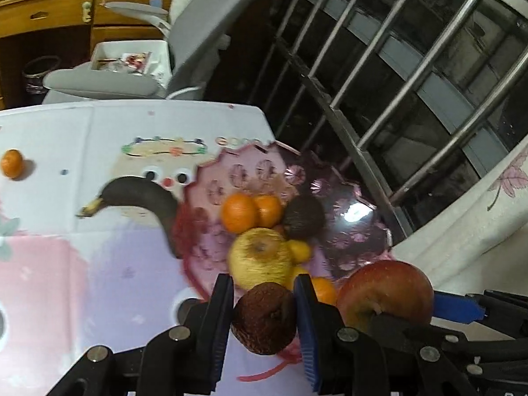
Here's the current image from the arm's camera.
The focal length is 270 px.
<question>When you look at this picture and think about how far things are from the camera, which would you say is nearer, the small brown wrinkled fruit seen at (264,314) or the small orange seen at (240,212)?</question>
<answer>the small brown wrinkled fruit</answer>
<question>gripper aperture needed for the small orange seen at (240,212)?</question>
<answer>4.1 cm</answer>
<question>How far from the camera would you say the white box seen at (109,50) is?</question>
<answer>70.0 cm</answer>
